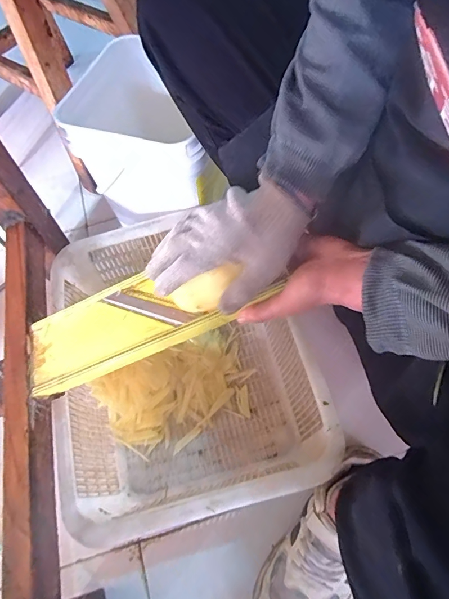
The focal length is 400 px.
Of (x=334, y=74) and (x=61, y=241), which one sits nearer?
(x=334, y=74)

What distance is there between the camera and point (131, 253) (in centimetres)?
69.2

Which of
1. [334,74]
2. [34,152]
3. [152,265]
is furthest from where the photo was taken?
[34,152]

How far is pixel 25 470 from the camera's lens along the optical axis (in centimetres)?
43.3

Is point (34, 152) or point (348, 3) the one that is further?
point (34, 152)

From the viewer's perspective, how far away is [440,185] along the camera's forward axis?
0.279 metres

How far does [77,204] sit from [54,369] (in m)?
0.507

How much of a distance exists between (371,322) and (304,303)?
0.074 metres

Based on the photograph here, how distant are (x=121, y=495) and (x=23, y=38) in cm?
74.4

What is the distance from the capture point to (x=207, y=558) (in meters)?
0.537

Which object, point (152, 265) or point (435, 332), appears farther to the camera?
point (152, 265)

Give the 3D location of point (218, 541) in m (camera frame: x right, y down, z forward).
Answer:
(-0.008, 0.331, 0.545)

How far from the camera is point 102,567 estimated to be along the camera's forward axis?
54.5cm

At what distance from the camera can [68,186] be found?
90.3cm

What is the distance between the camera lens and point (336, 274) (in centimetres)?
37.1

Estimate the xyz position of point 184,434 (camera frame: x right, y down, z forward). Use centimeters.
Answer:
(-6.2, 21.0, 61.8)

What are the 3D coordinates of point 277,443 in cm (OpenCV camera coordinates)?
(8.0, 21.9, 60.5)

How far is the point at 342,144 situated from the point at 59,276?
479mm

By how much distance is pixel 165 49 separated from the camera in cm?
43.5

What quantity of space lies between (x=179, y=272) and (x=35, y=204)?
1.219 feet

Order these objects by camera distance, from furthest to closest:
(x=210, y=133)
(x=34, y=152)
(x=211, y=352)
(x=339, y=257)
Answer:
(x=34, y=152)
(x=211, y=352)
(x=210, y=133)
(x=339, y=257)

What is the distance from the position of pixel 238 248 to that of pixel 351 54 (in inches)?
7.21

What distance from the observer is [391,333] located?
0.320 m
